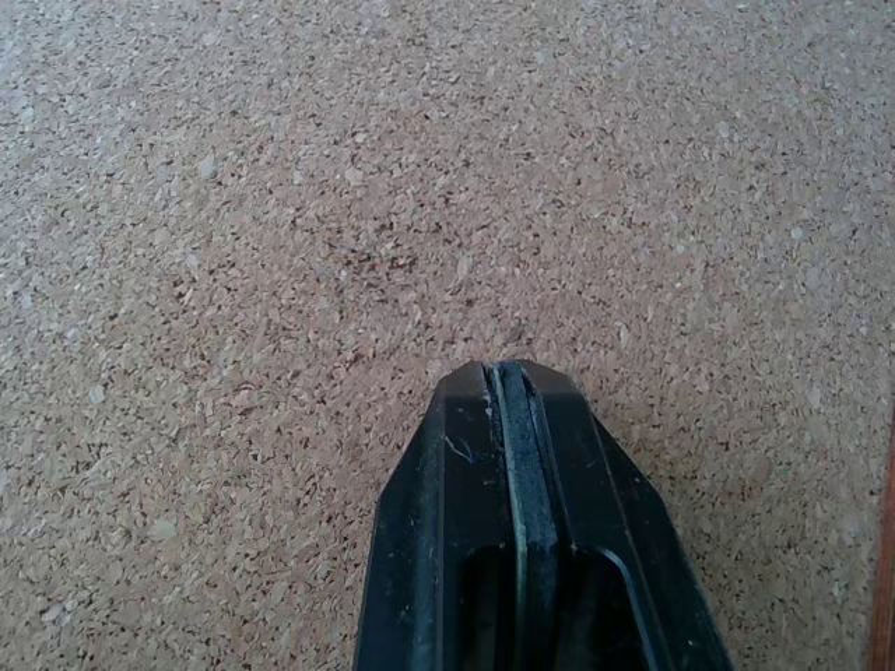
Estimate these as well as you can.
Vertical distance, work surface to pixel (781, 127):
0 inches
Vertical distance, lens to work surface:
4 inches
